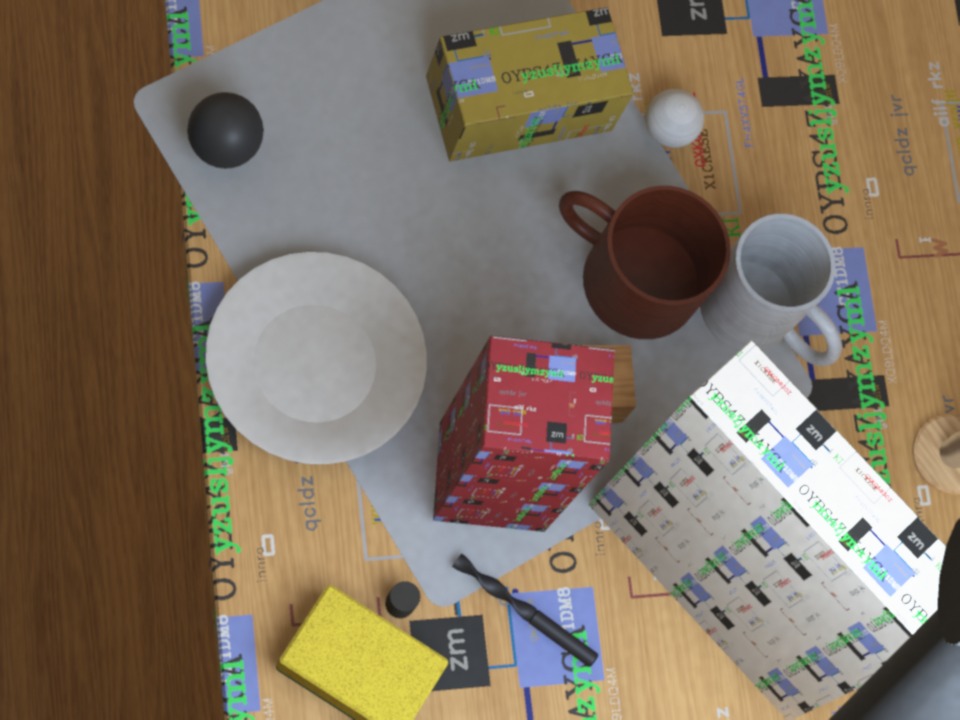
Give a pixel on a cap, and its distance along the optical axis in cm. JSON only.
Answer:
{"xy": [402, 599], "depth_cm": 153.0}

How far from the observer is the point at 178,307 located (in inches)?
95.74

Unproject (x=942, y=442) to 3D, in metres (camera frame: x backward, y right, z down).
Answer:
(-1.646, 0.324, 0.058)

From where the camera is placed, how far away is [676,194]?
1.59m

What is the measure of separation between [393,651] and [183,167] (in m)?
0.37

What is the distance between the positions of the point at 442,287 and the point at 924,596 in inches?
17.58

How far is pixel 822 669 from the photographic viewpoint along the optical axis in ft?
4.80

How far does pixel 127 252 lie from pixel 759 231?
1.01 m

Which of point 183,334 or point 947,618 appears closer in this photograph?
point 947,618

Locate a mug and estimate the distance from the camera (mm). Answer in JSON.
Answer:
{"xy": [781, 278], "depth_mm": 1663}

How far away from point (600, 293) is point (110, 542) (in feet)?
2.95

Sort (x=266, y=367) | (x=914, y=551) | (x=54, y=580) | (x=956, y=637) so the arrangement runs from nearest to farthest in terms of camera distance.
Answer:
(x=956, y=637) < (x=914, y=551) < (x=266, y=367) < (x=54, y=580)

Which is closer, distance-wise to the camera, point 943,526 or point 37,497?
point 943,526

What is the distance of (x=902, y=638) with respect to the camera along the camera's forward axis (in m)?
1.33

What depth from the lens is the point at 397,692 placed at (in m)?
1.50

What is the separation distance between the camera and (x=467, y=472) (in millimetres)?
1446

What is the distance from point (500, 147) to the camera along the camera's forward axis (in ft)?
5.41

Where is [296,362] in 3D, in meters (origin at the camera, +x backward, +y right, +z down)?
(-1.587, -0.124, 0.002)

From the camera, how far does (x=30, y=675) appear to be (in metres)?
2.30
